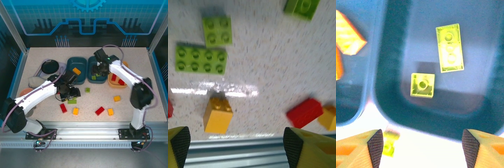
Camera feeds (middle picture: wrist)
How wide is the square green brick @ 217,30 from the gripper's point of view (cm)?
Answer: It's about 3.1 cm across.
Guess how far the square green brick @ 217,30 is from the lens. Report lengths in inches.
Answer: Roughly 6.0 in.
